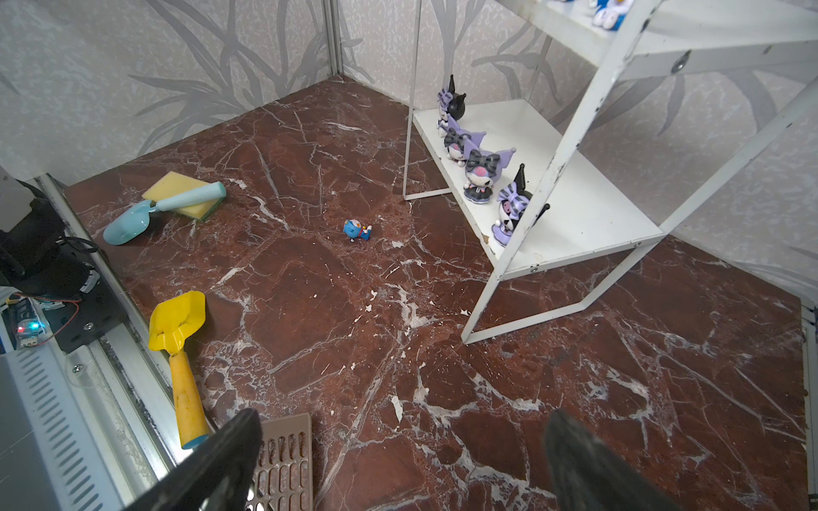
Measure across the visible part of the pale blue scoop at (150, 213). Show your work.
Real size ≈ 20.2 cm
Endpoints: (103, 235), (219, 182)
Apparent size = sqrt((219 - 103)^2 + (235 - 182)^2) = 128 px
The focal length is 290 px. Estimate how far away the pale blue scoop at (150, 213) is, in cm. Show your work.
Depth = focal length * real size / apparent size = 290 * 20.2 / 128 = 45.8 cm
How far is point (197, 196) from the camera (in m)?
0.491
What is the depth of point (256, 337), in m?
0.393
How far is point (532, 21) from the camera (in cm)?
18.6
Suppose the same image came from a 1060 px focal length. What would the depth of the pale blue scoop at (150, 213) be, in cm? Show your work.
Depth = focal length * real size / apparent size = 1060 * 20.2 / 128 = 167.3 cm
